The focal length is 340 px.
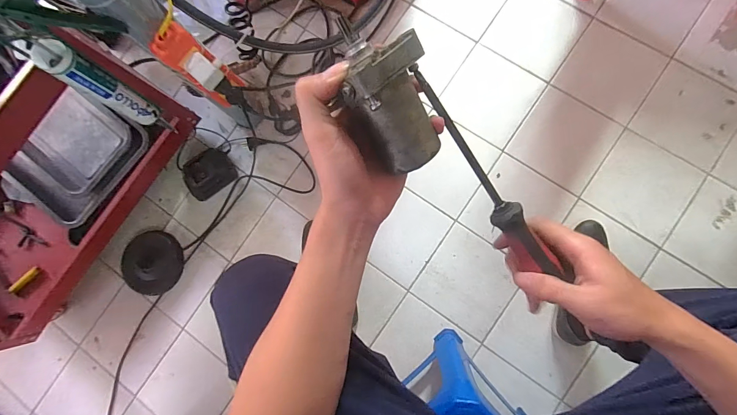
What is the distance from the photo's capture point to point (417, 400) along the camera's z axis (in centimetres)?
39.4

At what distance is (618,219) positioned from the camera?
30.04 inches

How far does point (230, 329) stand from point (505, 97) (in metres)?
0.767

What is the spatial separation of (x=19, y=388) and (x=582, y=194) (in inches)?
55.55

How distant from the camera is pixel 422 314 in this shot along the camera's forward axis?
79.2 centimetres

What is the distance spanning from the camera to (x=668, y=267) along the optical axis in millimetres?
726

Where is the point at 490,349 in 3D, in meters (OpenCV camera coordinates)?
(0.274, 0.319, 0.767)

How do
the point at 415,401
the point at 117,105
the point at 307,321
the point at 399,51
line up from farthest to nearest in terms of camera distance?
the point at 117,105
the point at 415,401
the point at 307,321
the point at 399,51

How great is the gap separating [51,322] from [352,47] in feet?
3.333

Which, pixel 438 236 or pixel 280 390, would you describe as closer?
pixel 280 390

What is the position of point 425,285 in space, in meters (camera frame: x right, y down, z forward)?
(0.132, 0.182, 0.798)

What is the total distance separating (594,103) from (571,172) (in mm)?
176

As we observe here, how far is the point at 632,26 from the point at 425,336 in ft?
2.828

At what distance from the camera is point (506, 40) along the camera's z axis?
82.8 cm

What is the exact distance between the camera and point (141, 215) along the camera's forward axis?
0.855m

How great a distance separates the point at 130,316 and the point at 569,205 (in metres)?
1.061

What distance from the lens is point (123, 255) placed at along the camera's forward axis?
851 mm

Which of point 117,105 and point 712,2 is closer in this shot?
point 117,105

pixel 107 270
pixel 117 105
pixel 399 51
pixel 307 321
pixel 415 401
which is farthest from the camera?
pixel 107 270

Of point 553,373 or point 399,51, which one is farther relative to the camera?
point 553,373

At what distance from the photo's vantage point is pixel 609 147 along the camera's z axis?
2.558 feet

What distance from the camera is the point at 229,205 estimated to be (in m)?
0.860

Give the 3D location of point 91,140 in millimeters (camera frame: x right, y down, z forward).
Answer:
(-647, -156, 798)
